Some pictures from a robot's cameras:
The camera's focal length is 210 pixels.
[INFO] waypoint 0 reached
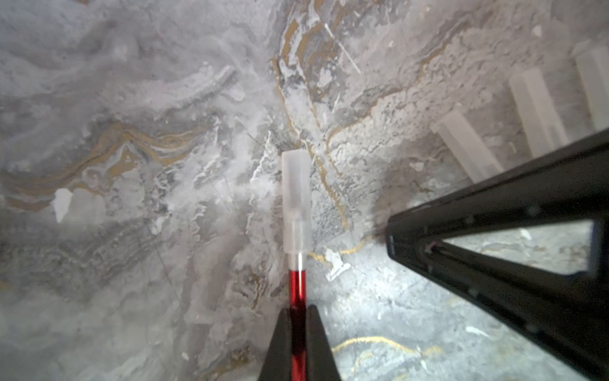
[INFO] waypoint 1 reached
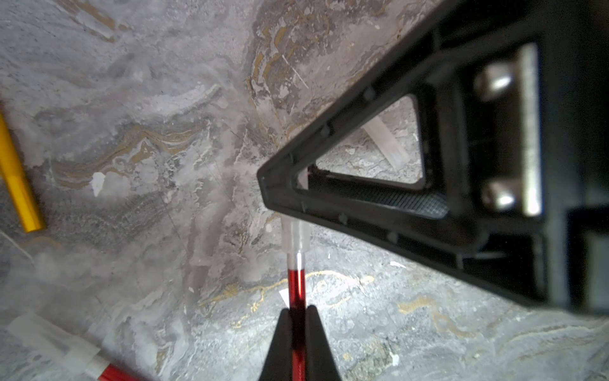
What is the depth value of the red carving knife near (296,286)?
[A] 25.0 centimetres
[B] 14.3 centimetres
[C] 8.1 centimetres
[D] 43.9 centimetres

C

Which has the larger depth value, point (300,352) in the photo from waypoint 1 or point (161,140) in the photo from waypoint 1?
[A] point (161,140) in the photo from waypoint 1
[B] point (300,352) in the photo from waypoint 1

A

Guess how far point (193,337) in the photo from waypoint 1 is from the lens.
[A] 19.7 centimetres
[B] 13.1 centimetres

B

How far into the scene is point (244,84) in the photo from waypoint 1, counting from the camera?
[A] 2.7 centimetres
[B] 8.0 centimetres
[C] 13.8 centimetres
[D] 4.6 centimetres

C

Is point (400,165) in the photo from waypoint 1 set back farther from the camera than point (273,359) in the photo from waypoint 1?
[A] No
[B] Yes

B

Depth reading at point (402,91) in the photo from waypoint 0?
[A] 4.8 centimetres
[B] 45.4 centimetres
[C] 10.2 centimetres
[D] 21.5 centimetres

C

